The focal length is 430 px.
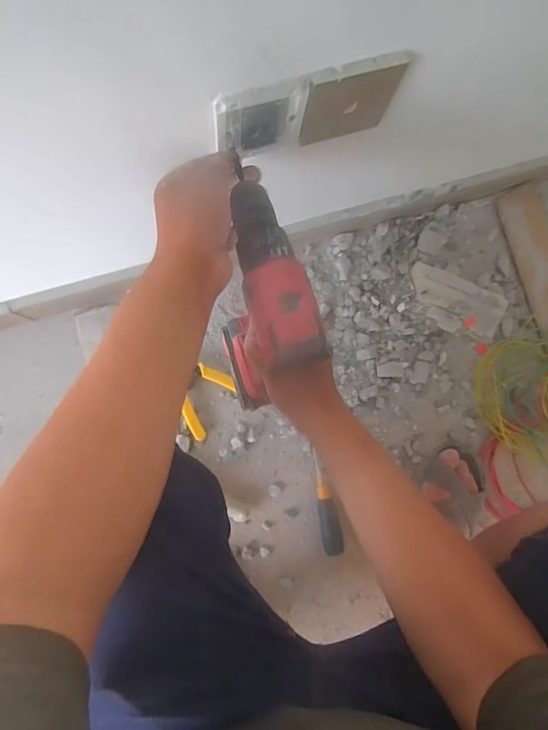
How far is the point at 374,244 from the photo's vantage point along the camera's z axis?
0.729m

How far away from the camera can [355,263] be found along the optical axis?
0.724 meters

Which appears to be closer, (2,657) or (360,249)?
(2,657)

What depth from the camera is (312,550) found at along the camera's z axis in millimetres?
692

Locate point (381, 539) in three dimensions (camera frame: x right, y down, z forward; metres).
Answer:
(0.090, 0.146, 0.359)

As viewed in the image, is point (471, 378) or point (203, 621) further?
point (471, 378)

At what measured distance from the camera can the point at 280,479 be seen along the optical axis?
2.272 ft

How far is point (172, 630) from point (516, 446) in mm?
619

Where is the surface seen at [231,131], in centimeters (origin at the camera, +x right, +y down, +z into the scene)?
(-3.7, -20.6, 37.8)

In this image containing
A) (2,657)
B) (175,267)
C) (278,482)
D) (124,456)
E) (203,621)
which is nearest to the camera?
(2,657)

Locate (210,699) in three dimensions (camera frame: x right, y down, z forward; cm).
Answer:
(-4.8, 25.0, 32.0)

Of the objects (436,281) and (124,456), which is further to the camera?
(436,281)

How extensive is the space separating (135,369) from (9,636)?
14.9cm

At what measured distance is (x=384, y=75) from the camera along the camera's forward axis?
368mm

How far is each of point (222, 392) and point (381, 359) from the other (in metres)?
0.272

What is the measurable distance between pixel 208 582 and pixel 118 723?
103 mm

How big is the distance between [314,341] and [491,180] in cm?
57.7

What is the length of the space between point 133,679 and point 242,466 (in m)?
0.395

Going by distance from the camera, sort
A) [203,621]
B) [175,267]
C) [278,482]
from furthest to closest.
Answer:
[278,482], [203,621], [175,267]

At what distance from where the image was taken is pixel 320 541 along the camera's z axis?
0.692 m

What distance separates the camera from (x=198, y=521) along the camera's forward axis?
357 mm

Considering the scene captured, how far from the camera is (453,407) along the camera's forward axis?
0.731 m

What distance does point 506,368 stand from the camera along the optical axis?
734 millimetres
